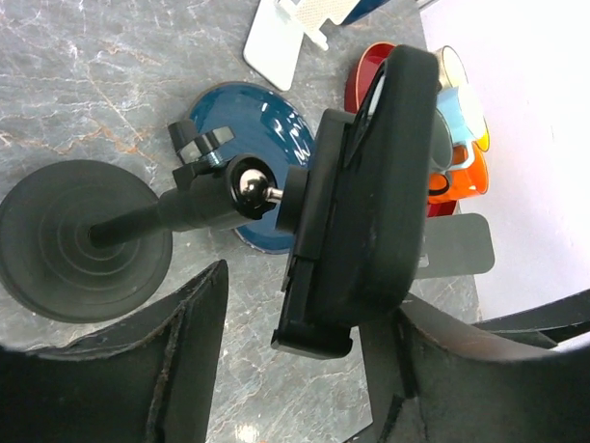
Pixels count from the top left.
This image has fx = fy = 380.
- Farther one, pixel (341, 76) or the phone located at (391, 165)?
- Pixel (341, 76).
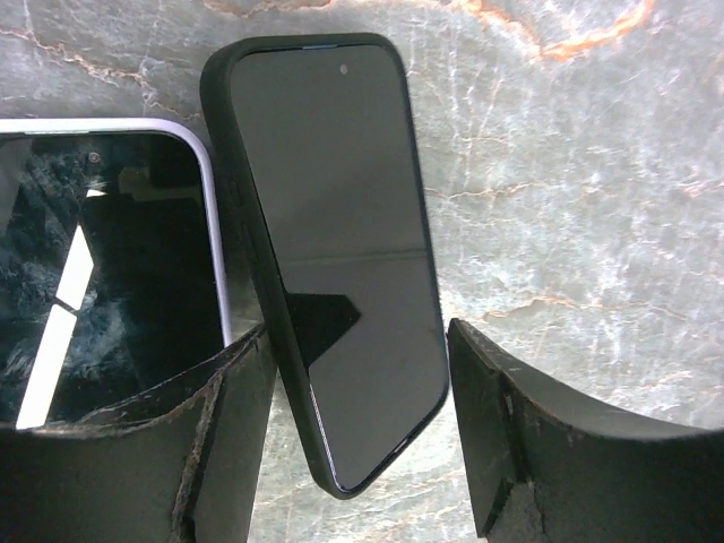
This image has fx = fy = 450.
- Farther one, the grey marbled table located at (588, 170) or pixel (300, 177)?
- The grey marbled table located at (588, 170).
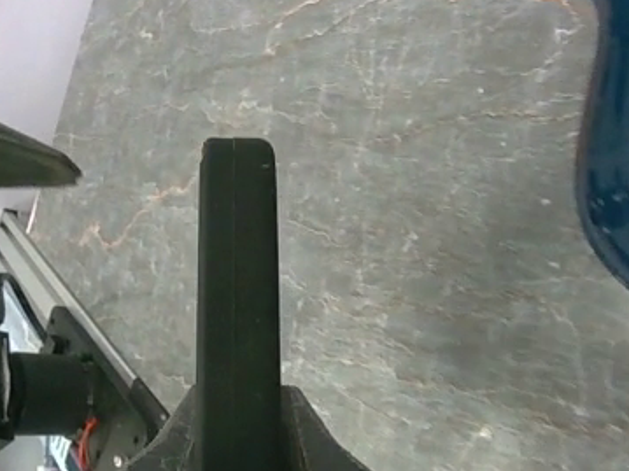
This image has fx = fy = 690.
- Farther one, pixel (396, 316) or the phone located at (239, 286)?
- Pixel (396, 316).
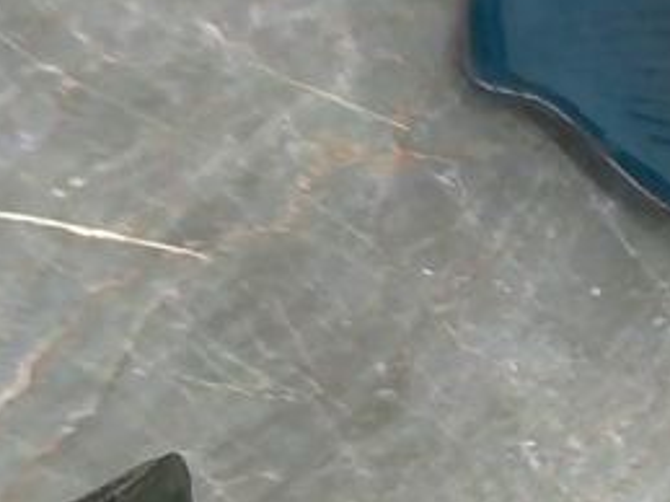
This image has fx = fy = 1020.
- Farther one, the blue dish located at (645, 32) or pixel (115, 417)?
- The blue dish located at (645, 32).
